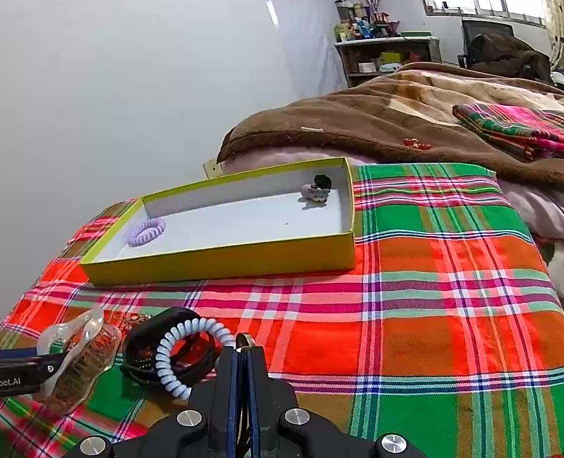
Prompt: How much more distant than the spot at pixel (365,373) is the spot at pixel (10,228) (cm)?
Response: 53.9 cm

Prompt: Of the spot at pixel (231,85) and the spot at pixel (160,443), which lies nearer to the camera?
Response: the spot at pixel (160,443)

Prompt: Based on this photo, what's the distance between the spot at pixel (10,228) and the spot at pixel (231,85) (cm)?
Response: 110.5 cm

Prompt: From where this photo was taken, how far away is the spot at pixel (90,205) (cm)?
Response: 92.1 cm

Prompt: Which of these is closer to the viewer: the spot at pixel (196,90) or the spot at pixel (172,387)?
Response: the spot at pixel (172,387)

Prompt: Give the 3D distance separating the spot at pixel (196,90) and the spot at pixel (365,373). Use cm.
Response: 130.9 cm

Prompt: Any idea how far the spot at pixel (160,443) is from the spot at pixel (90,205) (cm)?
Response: 107.4 cm

